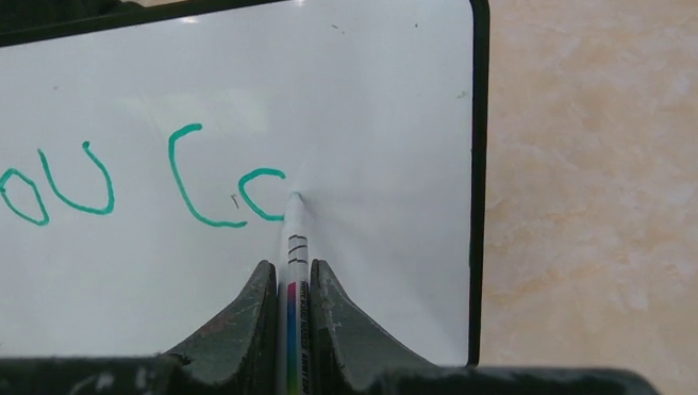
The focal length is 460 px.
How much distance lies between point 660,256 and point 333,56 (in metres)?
0.27

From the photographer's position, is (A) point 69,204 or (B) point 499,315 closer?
(A) point 69,204

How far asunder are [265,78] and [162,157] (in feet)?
0.19

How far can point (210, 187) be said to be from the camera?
0.20m

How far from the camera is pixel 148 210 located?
0.21 meters

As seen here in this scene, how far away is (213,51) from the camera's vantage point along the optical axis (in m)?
0.17

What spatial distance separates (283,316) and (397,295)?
0.469ft

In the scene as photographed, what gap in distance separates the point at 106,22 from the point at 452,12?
0.13 metres

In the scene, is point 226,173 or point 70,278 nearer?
point 226,173

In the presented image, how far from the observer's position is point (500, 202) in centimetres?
33.7

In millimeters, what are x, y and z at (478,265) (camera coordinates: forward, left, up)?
(221, -60, -32)

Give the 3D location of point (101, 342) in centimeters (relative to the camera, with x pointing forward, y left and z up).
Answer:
(25.4, 14.4, -8.4)

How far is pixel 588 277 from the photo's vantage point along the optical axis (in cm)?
31.2

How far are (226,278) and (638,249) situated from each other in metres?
0.27

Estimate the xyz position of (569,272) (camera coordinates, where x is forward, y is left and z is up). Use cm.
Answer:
(31.3, -14.4, -4.9)

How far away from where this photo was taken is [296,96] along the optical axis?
0.596 feet

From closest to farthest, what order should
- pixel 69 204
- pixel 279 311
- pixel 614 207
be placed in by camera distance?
pixel 279 311 → pixel 69 204 → pixel 614 207

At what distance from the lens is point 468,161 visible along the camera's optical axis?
0.637ft

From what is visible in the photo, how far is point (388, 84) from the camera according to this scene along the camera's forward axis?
0.18 meters

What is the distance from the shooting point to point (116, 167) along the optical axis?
19.8cm

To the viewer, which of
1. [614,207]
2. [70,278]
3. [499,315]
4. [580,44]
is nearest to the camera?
[70,278]

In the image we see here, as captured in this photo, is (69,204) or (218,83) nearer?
(218,83)

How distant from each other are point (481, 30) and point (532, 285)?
19.9cm
